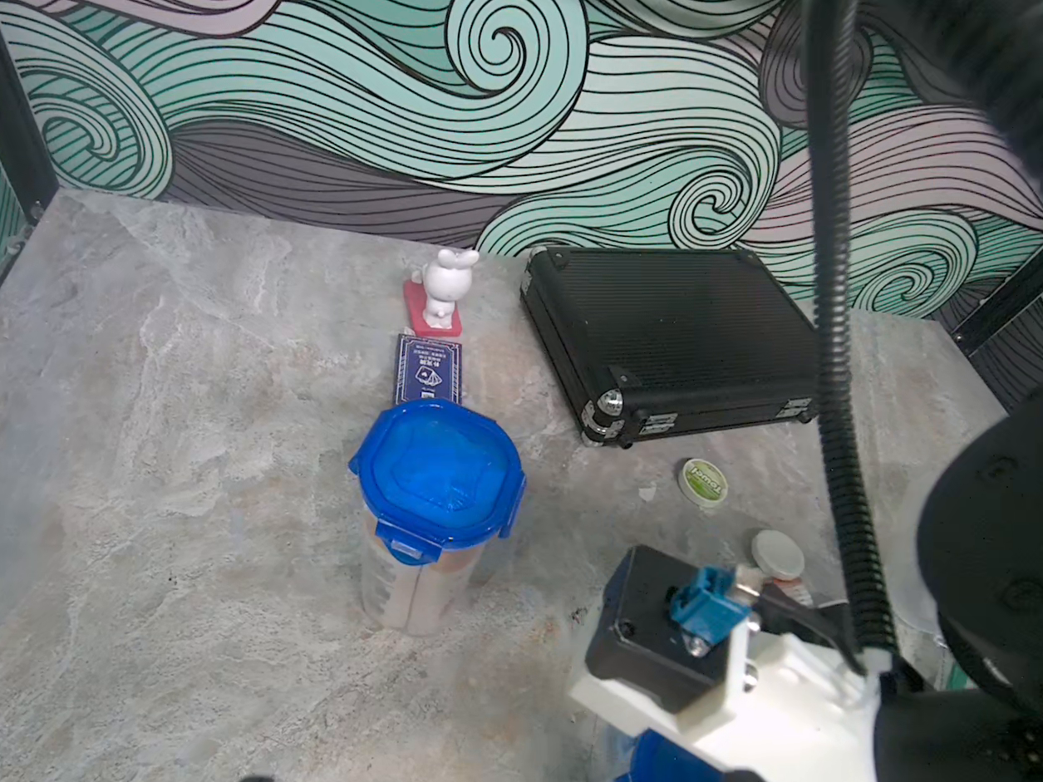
[INFO] width of the blue lid at column 438, row 469: 0.084 metres
